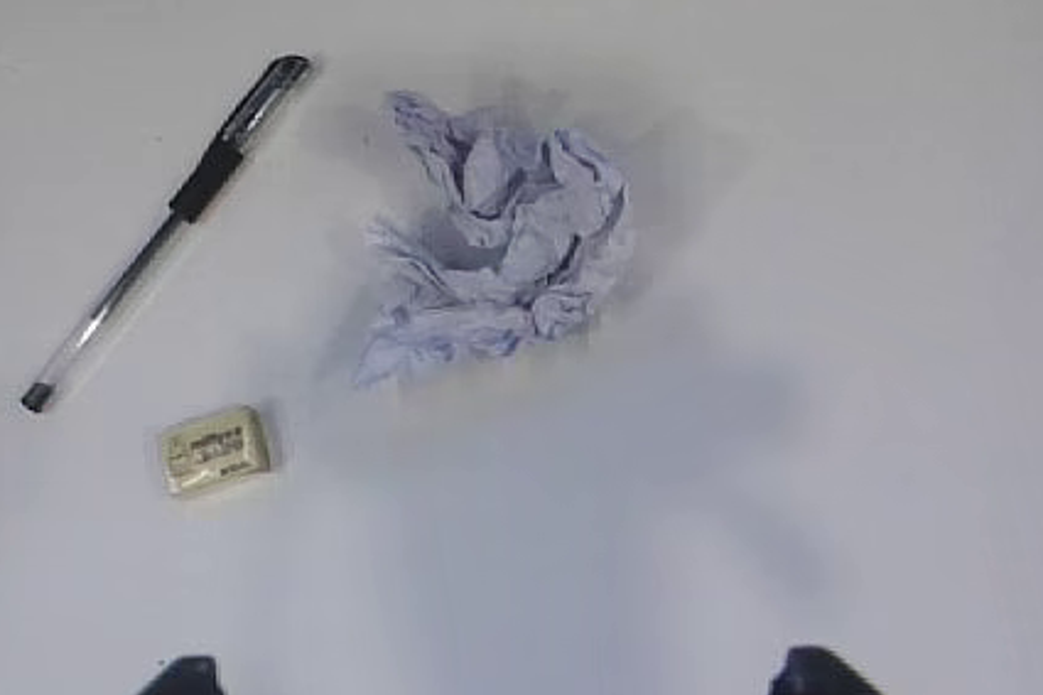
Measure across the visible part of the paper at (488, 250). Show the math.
True span ~ 8.1 cm
Edge pixels: (370, 235), (623, 269)
Span in the image = sqrt((623 - 370)**2 + (269 - 235)**2) = 255 px
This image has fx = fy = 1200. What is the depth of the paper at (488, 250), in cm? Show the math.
Depth = focal length * true span / span in the image = 1200 * 8.1 / 255 = 38.1 cm
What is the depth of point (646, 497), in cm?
36.7
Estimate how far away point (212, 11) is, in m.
0.428
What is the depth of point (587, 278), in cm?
36.0
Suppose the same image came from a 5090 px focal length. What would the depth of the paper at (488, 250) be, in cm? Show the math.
Depth = focal length * true span / span in the image = 5090 * 8.1 / 255 = 161.7 cm
